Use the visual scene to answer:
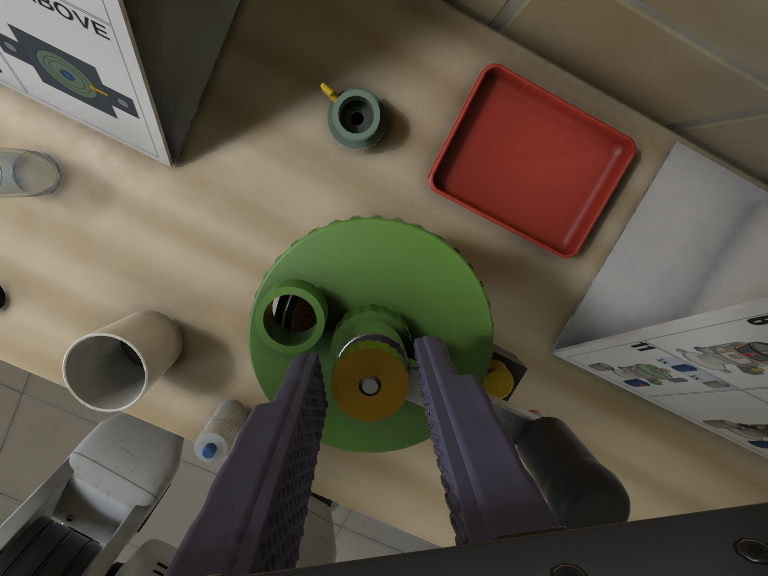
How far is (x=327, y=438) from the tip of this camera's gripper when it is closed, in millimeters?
69

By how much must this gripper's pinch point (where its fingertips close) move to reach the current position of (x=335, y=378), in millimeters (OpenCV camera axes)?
(-13, 0, -14)

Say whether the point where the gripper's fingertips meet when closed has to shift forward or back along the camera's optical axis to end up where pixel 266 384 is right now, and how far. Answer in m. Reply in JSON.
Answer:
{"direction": "forward", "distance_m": 0.043}

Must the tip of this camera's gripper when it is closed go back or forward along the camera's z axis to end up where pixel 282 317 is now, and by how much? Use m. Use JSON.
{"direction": "forward", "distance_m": 0.048}

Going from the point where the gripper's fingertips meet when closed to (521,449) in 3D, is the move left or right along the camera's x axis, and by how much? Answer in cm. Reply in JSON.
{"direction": "right", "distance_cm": 6.7}

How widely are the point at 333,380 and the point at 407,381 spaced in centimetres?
2.8

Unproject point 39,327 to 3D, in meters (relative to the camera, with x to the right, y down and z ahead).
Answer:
(-0.283, 0.032, 0.409)

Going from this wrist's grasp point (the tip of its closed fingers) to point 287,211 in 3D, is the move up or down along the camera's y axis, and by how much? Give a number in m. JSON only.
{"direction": "up", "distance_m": 0.095}

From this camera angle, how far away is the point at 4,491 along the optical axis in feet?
4.40

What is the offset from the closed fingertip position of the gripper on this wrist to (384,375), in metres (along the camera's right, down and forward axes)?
(0.006, -0.001, -0.014)

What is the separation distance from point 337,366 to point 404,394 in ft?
0.09

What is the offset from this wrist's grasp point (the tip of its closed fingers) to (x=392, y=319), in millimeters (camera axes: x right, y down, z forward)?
(10, -20, 23)

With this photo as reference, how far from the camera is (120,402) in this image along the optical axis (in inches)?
14.14

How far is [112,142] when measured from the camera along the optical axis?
38.1 centimetres

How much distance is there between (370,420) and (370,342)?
31 millimetres

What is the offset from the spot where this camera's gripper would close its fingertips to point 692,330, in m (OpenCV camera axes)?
(0.189, -0.009, 0.090)

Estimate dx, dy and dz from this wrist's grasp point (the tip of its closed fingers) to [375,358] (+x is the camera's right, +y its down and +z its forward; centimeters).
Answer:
(0.2, -0.8, -1.5)

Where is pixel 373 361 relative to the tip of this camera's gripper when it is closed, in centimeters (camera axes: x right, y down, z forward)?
(0.2, -0.7, -1.5)

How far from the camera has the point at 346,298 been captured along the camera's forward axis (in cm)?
24.0

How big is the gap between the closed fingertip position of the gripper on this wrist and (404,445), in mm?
71
